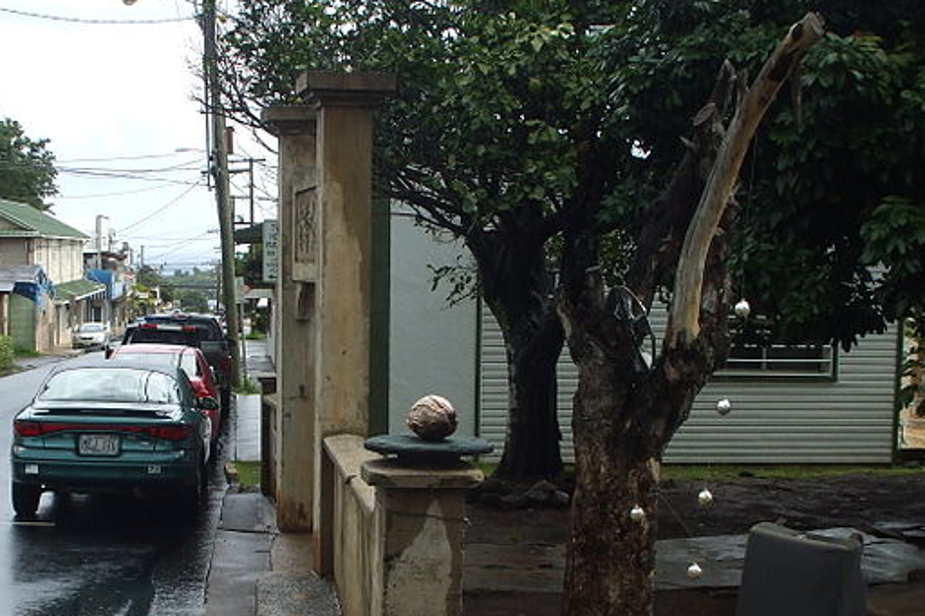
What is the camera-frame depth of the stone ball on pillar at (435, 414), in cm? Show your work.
Opposite edges: (406, 418), (457, 418)
Physical size across the view ≈ 20.9 cm
Apparent size = 457 − 406 = 51 px
Focal length ≈ 1380 px
Distance from the camera = focal length × physical size ÷ apparent size = 1380 × 20.9 ÷ 51 = 565.5 cm
